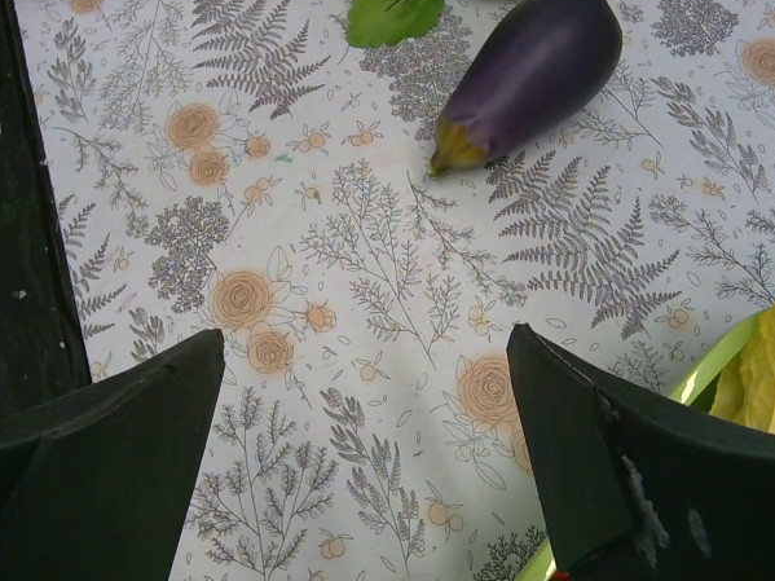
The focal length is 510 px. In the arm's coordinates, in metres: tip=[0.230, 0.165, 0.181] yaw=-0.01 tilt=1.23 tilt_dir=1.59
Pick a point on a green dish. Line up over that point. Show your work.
Green dish: pixel (696, 390)
Where the gripper would land: (388, 406)
Gap right in the image ≈ 0.138 m
Gap up in the image ≈ -0.003 m
Image right, in the arm's axes = (cos(yaw), sin(yaw)) = (cos(-0.01), sin(-0.01)) = (1.000, -0.010)
Image up, in the arm's axes = (-sin(yaw), cos(yaw)) = (0.010, 1.000)
Move = gap right · image right + gap up · image up = 0.138 · (1.000, -0.010) + (-0.003) · (0.010, 1.000) = (0.138, -0.004) m
New position = tip + move = (0.230, 0.165) + (0.138, -0.004) = (0.368, 0.161) m
Distance to move = √(0.138² + (-0.004)²) = 0.138 m
Lined up to begin with (within 0.02 m)? 0.138 ≥ 0.02, so no
